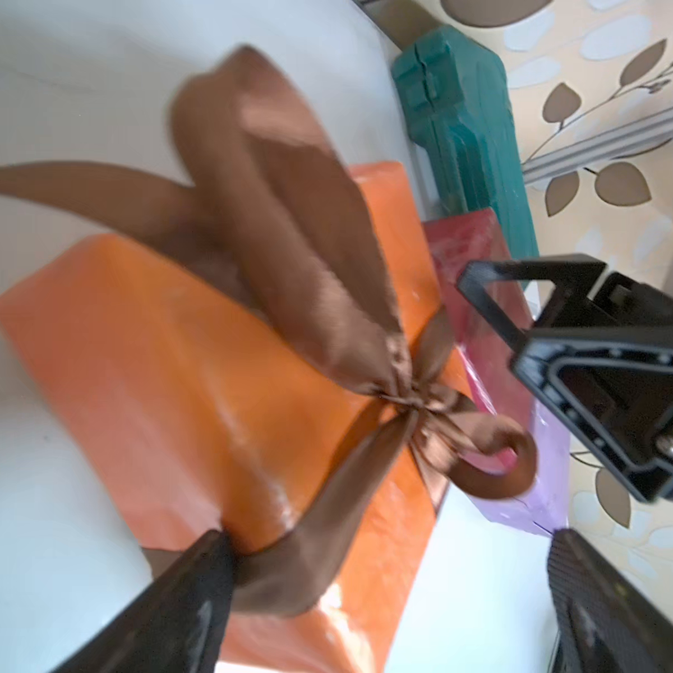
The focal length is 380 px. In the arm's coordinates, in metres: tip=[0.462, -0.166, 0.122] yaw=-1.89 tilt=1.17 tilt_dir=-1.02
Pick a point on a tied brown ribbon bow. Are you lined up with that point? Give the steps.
Tied brown ribbon bow: at (410, 396)
Going straight down, the gripper lands at: (347, 542)
Offset right in the picture: about 0.036 m
Offset up in the picture: about 0.043 m
Picture right, in the arm's axes = (cos(yaw), sin(yaw)) = (cos(-1.89), sin(-1.89)) = (-0.314, -0.949)
Picture up, in the arm's axes = (-sin(yaw), cos(yaw)) = (0.949, -0.314)
Move = offset right * picture right + offset up * picture up = 0.036 * (-0.314, -0.949) + 0.043 * (0.949, -0.314) = (0.030, -0.048) m
Target = tip + move = (0.462, -0.166) + (0.030, -0.048) = (0.492, -0.214) m
Distance to move = sqrt(0.030^2 + (-0.048)^2) = 0.057 m
Lined up (within 0.02 m)? 0.057 >= 0.02, so no
